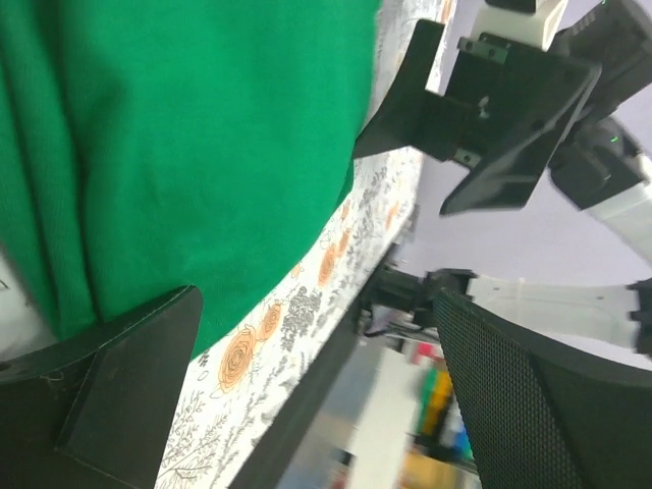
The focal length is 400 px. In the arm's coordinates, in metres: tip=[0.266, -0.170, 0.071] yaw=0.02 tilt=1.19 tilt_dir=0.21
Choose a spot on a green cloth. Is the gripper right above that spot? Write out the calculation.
Green cloth: at (177, 132)
Where the gripper would land: (221, 267)
Error right in the picture ≈ -0.009 m
Error up in the picture ≈ 0.061 m
Picture right, in the arm's axes = (cos(yaw), sin(yaw)) = (cos(0.02), sin(0.02)) = (1.000, 0.020)
Picture up, in the arm's axes = (-sin(yaw), cos(yaw)) = (-0.020, 1.000)
Move = error right · picture right + error up · picture up = -0.009 · (1.000, 0.020) + 0.061 · (-0.020, 1.000) = (-0.010, 0.061) m
Target = tip + move = (0.266, -0.170) + (-0.010, 0.061) = (0.256, -0.109) m
Distance to move = √((-0.010)² + 0.061²) = 0.062 m
Lined up (within 0.02 m)? 0.062 ≥ 0.02, so no
